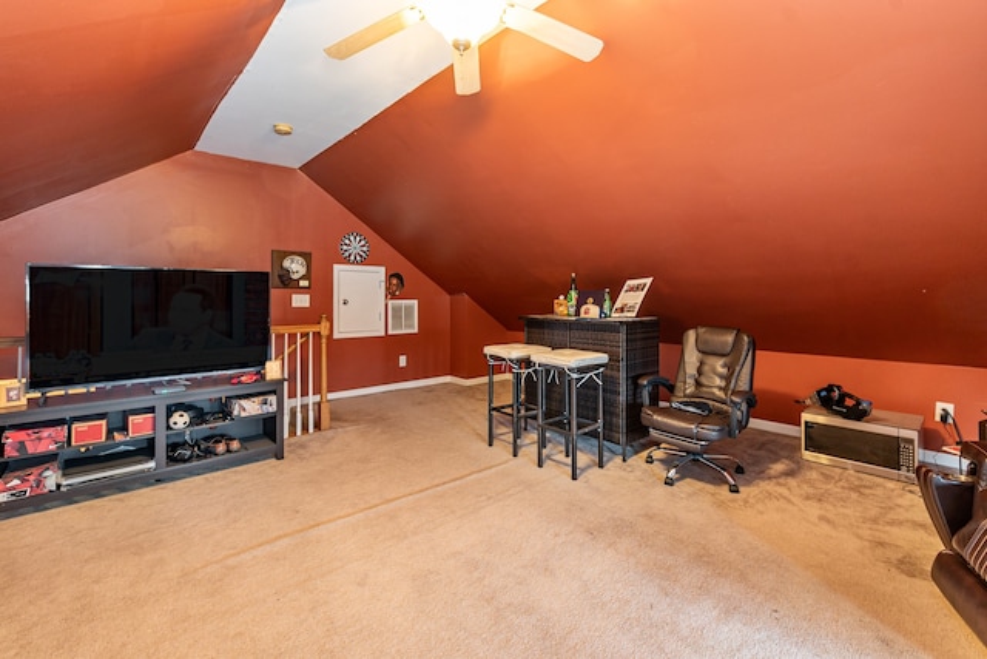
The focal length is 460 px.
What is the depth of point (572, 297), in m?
3.902
